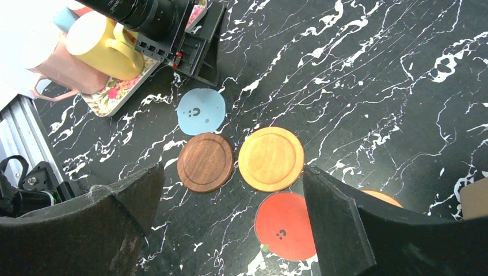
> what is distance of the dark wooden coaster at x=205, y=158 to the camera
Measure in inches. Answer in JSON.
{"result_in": 14.4}
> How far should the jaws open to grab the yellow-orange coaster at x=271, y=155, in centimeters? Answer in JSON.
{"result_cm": 8.9}
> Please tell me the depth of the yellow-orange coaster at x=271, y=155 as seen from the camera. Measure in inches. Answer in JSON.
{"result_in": 13.3}
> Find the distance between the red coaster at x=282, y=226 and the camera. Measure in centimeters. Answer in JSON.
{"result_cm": 30.9}
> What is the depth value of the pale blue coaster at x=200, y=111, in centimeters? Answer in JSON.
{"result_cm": 40.2}
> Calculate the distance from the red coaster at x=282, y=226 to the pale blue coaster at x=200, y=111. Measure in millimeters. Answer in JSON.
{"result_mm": 214}
